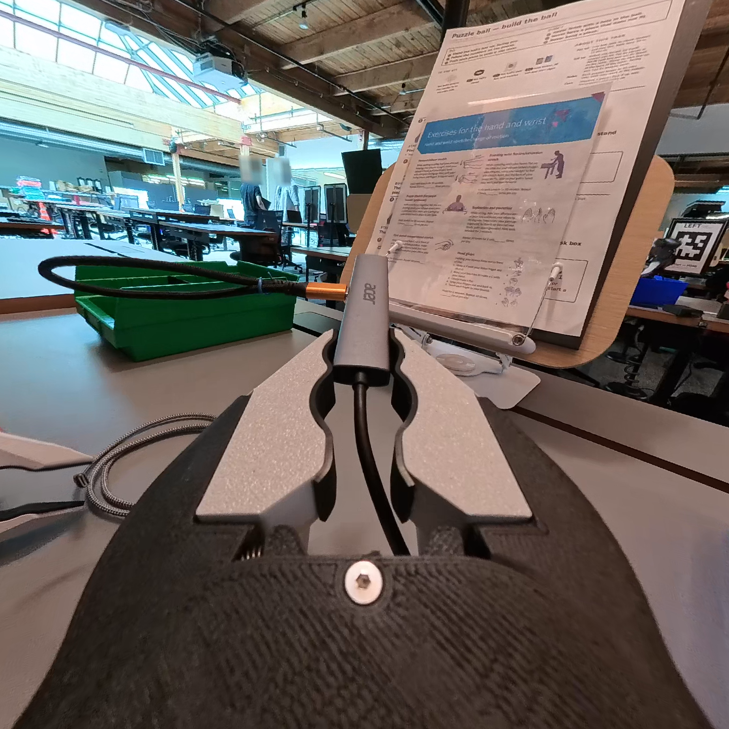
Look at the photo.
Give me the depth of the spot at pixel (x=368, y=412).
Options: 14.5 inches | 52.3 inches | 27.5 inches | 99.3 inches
14.5 inches

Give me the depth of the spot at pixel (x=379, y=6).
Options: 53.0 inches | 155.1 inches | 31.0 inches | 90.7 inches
155.1 inches

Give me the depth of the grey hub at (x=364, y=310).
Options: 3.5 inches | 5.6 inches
5.6 inches

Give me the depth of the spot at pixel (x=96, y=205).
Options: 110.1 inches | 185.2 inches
185.2 inches

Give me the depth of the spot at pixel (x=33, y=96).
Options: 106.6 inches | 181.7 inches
181.7 inches

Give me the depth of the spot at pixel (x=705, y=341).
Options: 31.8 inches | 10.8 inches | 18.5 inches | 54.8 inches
54.8 inches

